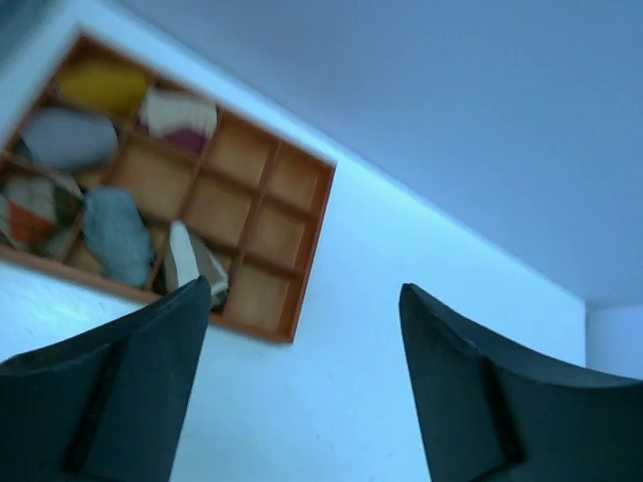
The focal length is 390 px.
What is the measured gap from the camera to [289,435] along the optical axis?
48.7 centimetres

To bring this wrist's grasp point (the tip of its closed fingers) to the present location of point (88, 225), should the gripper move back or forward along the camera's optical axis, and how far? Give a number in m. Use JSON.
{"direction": "forward", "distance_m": 0.242}

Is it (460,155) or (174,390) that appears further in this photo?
(460,155)

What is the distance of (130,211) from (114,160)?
66mm

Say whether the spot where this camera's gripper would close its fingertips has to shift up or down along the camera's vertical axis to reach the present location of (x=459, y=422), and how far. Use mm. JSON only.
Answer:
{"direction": "down", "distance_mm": 22}

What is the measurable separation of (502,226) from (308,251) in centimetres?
39.5

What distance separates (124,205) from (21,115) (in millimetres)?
127

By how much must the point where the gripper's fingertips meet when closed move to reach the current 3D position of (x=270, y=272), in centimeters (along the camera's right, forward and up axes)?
(-5.9, 37.0, -2.1)

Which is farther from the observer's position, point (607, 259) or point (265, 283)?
point (607, 259)

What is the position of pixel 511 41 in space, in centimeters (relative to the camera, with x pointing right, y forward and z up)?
(20.0, 40.5, 21.1)

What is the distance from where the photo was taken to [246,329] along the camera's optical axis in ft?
1.49

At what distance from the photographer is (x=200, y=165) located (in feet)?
1.59

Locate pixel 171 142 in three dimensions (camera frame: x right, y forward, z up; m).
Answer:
(-0.176, 0.463, 0.120)

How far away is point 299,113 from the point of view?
1.971 ft

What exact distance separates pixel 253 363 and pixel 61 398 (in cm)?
44.2

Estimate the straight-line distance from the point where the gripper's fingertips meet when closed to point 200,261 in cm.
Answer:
31.3

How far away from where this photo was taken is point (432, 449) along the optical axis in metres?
0.11

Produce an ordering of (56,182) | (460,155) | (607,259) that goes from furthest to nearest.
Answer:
(607,259)
(460,155)
(56,182)

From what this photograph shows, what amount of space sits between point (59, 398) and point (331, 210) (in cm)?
55.0

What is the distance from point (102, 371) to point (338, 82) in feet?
1.68

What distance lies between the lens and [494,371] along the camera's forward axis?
0.234ft

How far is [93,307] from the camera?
41.7 cm

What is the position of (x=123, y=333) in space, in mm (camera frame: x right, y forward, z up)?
(-46, 91, -21)

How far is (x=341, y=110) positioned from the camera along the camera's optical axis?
1.866ft

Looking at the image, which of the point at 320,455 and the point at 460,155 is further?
the point at 460,155

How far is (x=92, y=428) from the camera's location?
74 mm

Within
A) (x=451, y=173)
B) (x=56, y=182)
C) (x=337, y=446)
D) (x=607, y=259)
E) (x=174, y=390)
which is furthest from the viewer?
(x=607, y=259)
